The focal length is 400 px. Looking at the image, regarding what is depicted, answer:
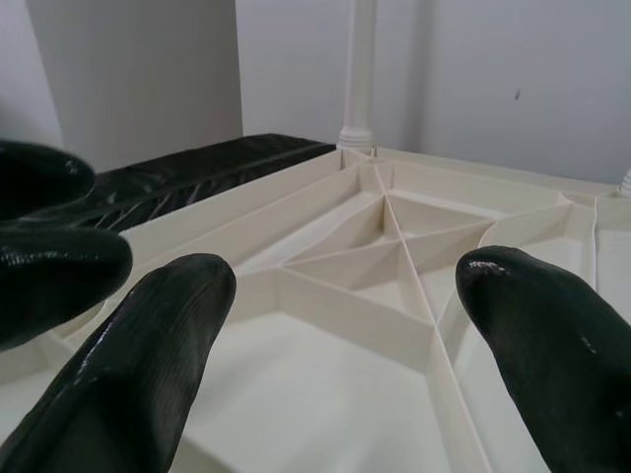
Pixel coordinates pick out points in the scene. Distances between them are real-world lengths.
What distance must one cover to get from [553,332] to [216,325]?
68mm

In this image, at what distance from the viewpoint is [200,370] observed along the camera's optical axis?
0.08m

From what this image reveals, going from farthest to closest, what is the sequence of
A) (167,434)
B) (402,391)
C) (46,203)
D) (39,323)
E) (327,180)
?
1. (327,180)
2. (402,391)
3. (46,203)
4. (39,323)
5. (167,434)

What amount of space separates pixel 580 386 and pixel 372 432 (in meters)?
0.13

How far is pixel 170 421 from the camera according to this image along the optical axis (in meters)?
0.07

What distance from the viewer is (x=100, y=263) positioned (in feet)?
0.34

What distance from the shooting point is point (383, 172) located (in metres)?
0.50

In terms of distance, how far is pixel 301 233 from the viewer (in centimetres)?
36.9

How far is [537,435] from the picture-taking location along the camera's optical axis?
0.241ft

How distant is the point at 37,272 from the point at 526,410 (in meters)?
0.11

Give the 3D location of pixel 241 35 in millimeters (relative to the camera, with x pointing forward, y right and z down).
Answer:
(791, -145, -389)

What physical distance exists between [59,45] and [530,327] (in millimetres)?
999

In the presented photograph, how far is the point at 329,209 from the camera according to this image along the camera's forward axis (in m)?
0.43

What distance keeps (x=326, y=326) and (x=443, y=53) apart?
48.3 cm

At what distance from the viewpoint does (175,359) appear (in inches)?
2.68

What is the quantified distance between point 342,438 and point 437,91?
20.74 inches

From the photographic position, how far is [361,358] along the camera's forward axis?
0.707ft

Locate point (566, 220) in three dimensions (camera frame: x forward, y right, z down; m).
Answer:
(0.367, 0.233, -0.011)

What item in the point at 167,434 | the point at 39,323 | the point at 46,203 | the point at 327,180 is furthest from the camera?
the point at 327,180

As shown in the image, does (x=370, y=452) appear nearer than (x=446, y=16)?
Yes

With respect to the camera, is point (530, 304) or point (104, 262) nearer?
point (530, 304)

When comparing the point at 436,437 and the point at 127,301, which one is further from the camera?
the point at 436,437

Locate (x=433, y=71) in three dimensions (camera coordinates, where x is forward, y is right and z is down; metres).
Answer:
(0.575, 0.172, -0.232)
